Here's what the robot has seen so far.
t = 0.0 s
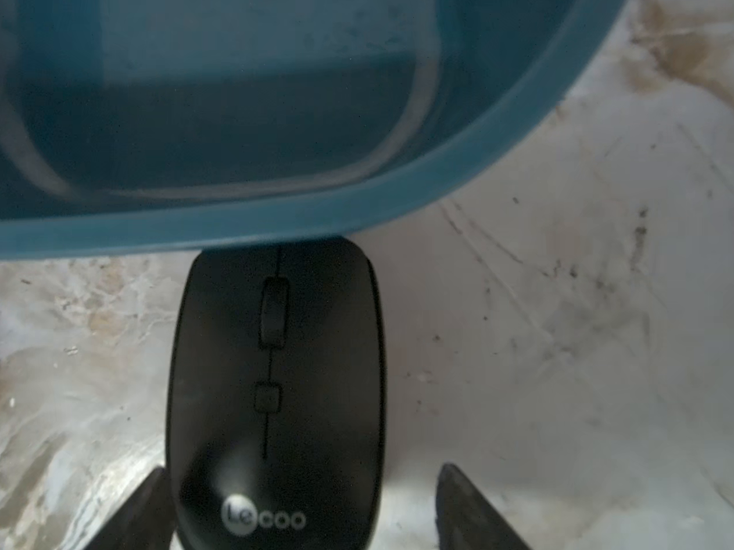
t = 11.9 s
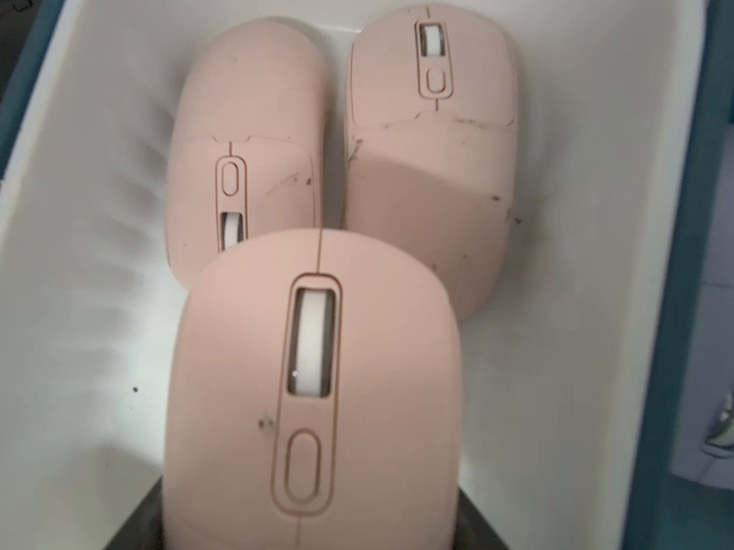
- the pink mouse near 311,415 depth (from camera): 7 cm
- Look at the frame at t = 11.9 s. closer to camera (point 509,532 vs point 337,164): Point 509,532
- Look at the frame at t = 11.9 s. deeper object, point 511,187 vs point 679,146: Point 511,187
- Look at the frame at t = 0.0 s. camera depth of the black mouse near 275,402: 9 cm
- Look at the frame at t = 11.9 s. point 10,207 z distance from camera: 9 cm
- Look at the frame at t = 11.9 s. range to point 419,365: 7 cm
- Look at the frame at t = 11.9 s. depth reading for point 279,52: 13 cm
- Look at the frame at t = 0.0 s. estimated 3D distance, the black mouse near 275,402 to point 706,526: 13 cm
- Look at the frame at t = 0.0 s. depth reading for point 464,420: 12 cm
